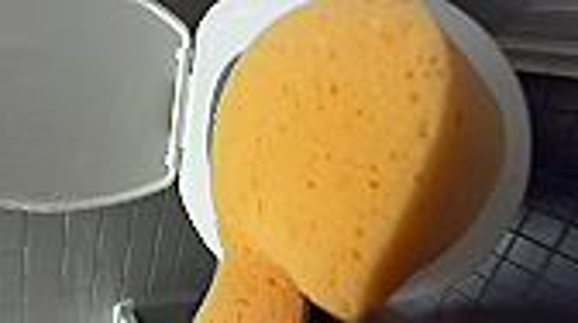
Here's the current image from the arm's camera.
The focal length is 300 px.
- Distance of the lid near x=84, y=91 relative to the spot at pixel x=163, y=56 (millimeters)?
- About 135 mm.
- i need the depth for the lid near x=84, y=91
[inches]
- About 18.7 in.
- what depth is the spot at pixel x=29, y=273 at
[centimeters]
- About 73.3 cm.
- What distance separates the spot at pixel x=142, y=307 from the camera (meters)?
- About 0.938 m.
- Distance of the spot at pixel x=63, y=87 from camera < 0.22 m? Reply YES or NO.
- NO.
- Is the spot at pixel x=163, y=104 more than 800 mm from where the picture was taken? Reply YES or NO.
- NO.
